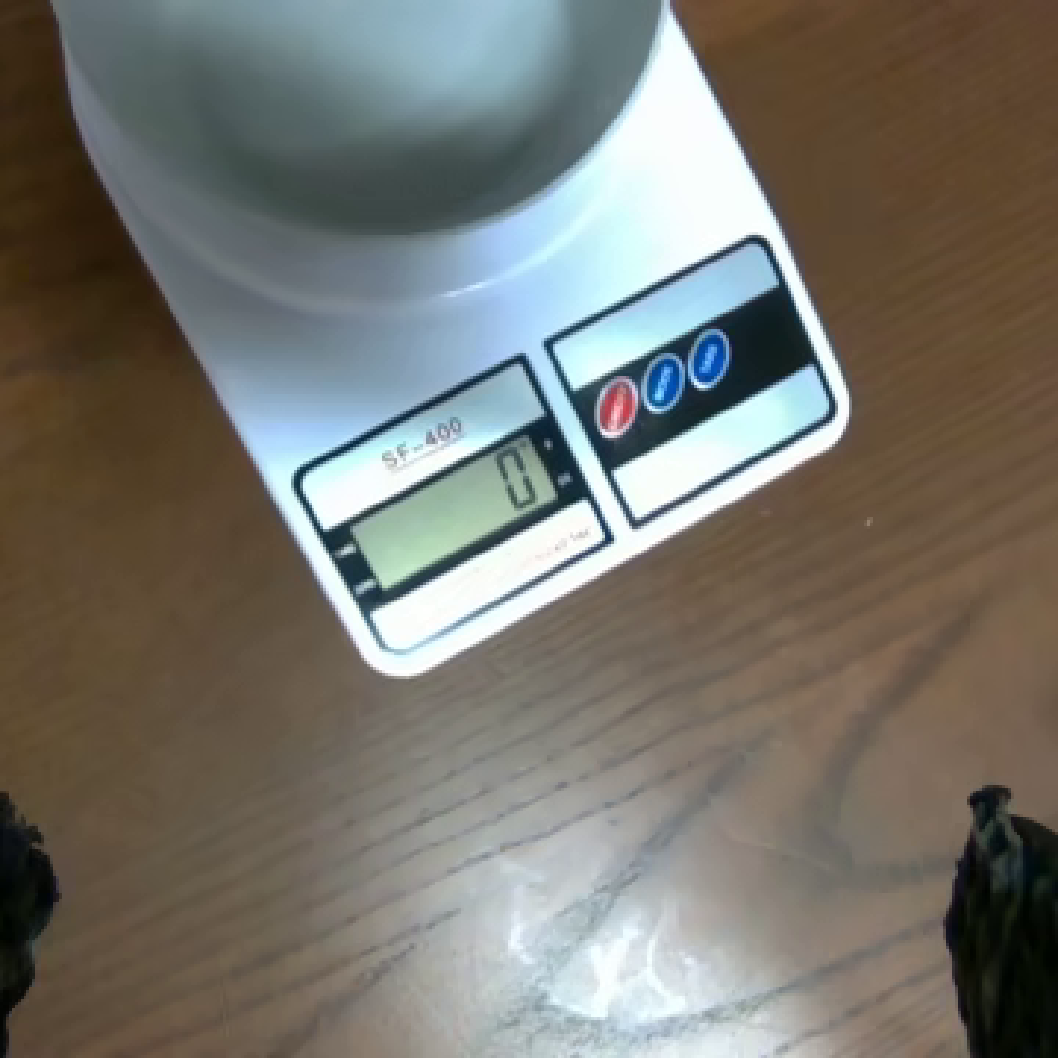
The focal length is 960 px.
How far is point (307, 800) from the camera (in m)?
0.259
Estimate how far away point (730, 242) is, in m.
0.254
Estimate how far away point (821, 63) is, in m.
0.281
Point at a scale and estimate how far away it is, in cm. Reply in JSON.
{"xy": [515, 386], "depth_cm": 24.7}
